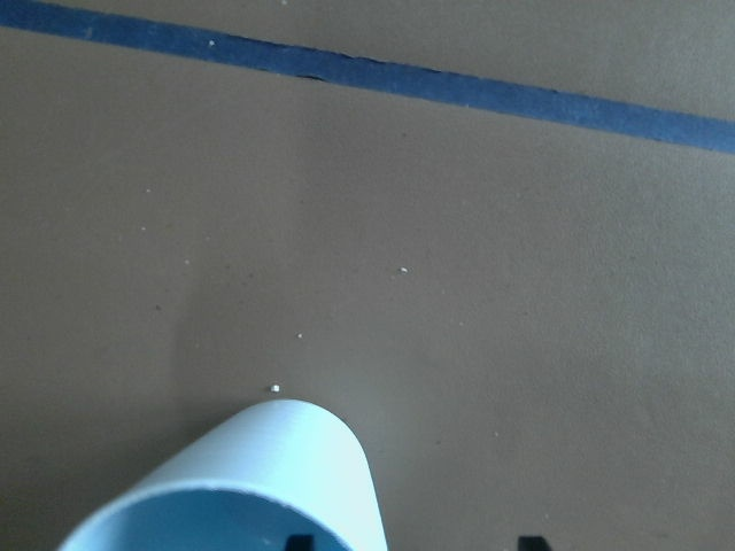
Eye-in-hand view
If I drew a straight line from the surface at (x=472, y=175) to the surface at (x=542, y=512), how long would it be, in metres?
0.120 m
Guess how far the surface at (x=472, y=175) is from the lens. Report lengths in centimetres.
17.7 cm
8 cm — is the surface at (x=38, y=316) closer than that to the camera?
no
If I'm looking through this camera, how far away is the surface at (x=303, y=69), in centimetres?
17.5 cm
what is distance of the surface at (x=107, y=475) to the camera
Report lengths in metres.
0.189 m
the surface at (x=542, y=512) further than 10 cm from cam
yes
